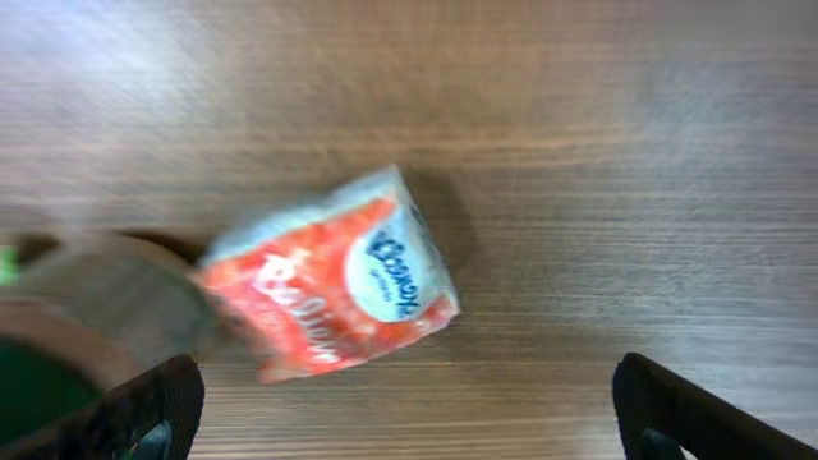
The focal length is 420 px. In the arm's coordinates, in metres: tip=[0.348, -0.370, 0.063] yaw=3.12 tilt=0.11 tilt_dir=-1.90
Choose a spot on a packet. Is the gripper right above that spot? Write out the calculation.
Packet: pixel (325, 274)
Spot straight below the gripper: (403, 299)
Error right in the image ≈ -0.024 m
Error up in the image ≈ 0.009 m
Image right, in the arm's axes = (cos(yaw), sin(yaw)) = (cos(3.12), sin(3.12)) = (-1.000, 0.022)
Image up, in the arm's axes = (-sin(yaw), cos(yaw)) = (-0.022, -1.000)
Move = error right × image right + error up × image up = -0.024 × (-1.000, 0.022) + 0.009 × (-0.022, -1.000) = (0.024, -0.010) m
New position = tip + move = (0.348, -0.370) + (0.024, -0.010) = (0.372, -0.380) m
Length of the move = √(0.024² + (-0.010)²) = 0.026 m
Lined up (within 0.02 m)? 0.026 ≥ 0.02, so no
